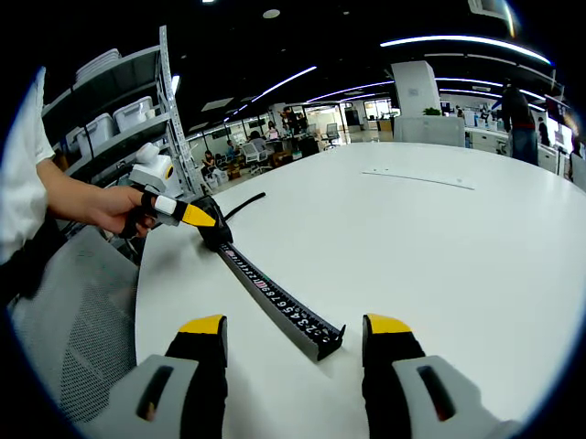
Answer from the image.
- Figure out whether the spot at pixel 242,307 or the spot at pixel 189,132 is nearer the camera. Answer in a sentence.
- Of the spot at pixel 242,307 and the spot at pixel 189,132, the one nearer the lens is the spot at pixel 242,307.
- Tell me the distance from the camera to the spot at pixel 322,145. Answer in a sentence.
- The picture puts the spot at pixel 322,145 at a depth of 209.2 inches.
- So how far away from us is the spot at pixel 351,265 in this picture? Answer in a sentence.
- Along the camera's viewing axis, the spot at pixel 351,265 is 7.9 inches out.
